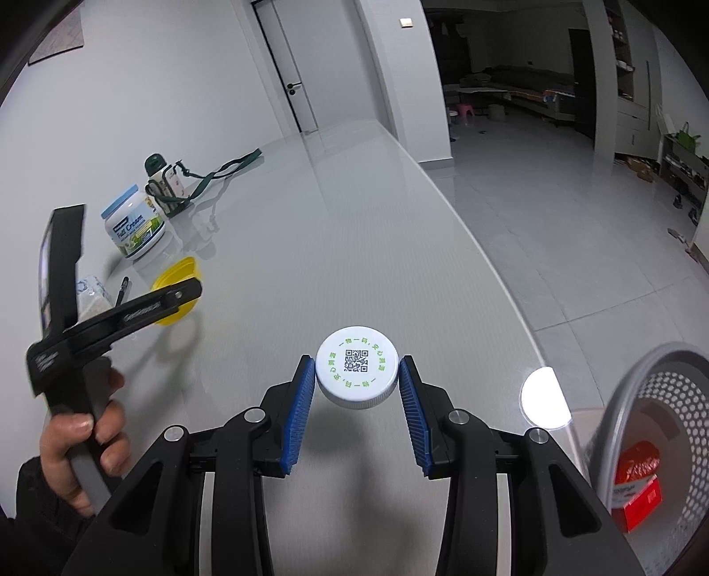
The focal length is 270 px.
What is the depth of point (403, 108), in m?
1.708
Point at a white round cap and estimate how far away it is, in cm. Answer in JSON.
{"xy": [357, 372], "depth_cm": 11.4}
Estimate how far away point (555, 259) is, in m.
1.125
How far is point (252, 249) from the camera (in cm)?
34.8
